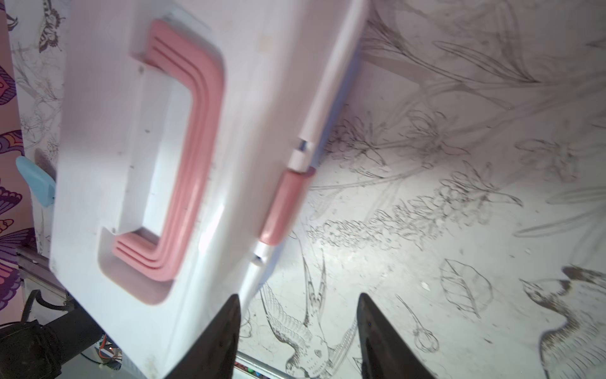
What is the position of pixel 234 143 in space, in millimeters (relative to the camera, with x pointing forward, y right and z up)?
(94, -28, 17)

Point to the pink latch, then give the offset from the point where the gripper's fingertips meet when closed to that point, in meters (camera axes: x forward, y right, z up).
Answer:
(285, 207), offset (0.036, -0.009, 0.038)

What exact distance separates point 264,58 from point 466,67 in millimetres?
164

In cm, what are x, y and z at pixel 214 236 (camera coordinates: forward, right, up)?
(10.7, -4.2, -2.4)

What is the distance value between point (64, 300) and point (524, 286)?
659 mm

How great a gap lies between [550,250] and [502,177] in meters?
0.059

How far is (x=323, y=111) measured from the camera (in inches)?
4.57

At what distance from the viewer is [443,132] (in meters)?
0.169

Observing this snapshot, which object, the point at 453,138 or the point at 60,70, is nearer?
the point at 453,138

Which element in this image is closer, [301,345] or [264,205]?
[264,205]

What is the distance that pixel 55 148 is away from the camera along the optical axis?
1.216 feet

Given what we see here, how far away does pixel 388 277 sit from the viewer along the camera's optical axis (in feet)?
0.652

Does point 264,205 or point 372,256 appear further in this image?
point 372,256

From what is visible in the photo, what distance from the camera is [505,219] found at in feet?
0.533

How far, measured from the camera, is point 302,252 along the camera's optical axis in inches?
8.94

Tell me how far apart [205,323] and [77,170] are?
0.119 metres

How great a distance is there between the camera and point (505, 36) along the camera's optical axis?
149 mm

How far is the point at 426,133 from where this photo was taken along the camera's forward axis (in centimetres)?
17.4
